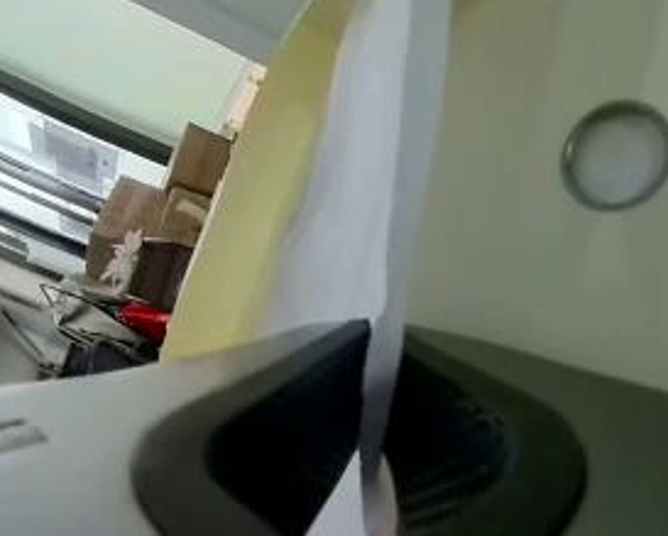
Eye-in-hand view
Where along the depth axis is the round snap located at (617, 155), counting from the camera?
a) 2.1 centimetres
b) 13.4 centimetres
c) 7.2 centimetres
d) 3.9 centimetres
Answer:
c)
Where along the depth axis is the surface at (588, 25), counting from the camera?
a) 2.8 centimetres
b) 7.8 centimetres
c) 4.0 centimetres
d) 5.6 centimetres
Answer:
b)
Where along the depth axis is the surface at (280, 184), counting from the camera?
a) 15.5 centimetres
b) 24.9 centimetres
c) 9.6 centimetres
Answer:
b)
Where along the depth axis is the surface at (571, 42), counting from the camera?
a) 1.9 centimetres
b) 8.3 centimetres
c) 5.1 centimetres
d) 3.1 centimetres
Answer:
b)
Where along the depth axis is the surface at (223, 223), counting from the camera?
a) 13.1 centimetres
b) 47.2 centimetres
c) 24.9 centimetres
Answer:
c)
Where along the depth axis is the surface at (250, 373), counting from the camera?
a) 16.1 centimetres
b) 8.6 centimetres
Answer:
b)
